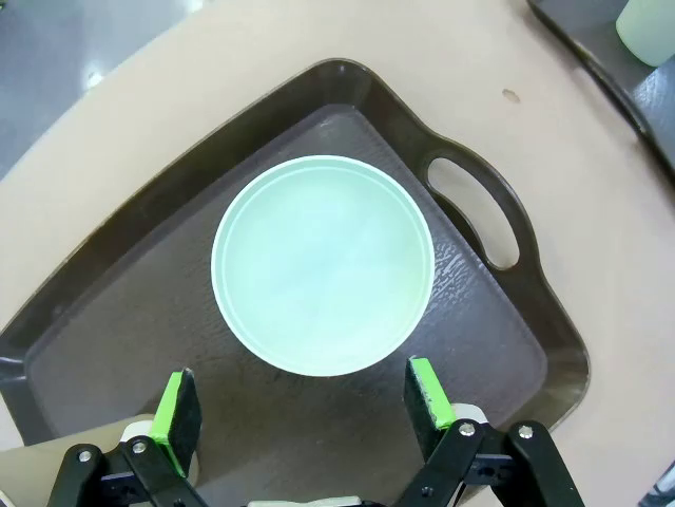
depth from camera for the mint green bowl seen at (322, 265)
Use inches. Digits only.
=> 7.8
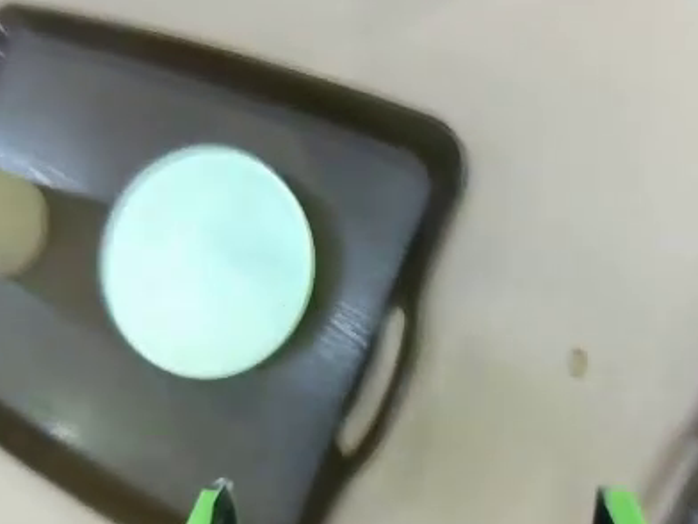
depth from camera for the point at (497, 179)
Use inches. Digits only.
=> 14.0
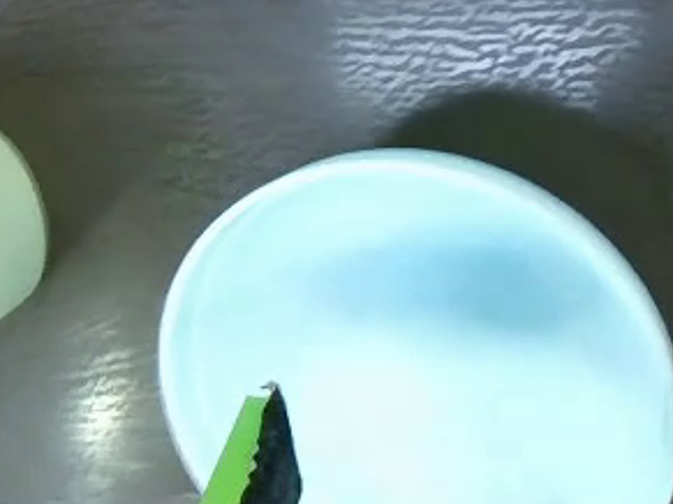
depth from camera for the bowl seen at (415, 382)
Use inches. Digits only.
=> 6.6
